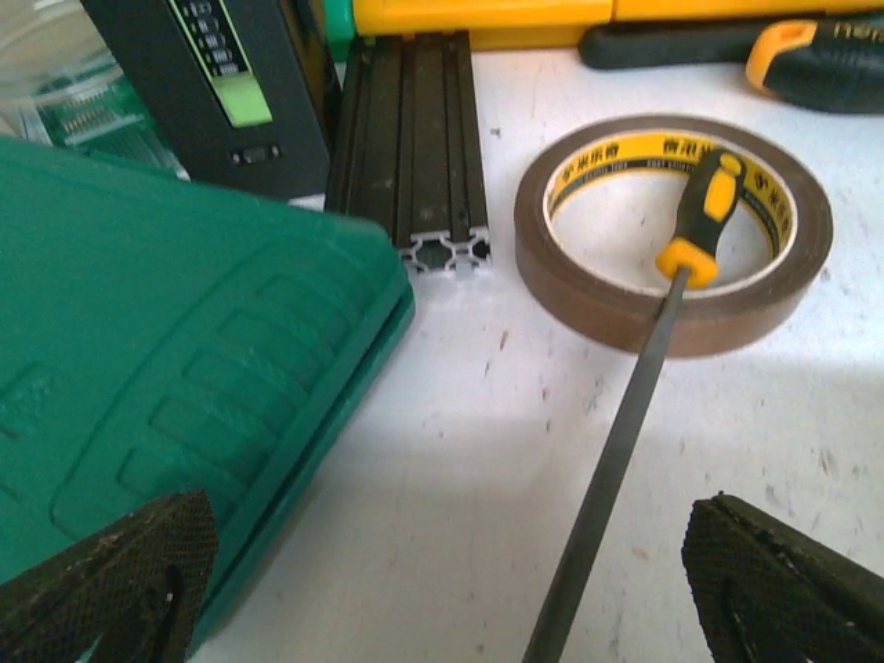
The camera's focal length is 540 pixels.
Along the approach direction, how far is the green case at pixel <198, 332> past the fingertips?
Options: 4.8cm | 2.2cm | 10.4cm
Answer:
4.8cm
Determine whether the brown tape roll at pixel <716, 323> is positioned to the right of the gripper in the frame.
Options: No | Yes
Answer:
Yes
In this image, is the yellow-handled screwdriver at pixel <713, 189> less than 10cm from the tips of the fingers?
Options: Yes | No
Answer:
No
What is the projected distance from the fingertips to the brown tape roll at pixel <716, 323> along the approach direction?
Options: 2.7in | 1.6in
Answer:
2.7in
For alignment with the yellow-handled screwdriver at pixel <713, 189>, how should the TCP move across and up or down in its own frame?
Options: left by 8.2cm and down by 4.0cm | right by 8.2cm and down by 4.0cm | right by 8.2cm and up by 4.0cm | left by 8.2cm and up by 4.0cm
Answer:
right by 8.2cm and up by 4.0cm
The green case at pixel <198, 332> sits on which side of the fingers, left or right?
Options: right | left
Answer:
left
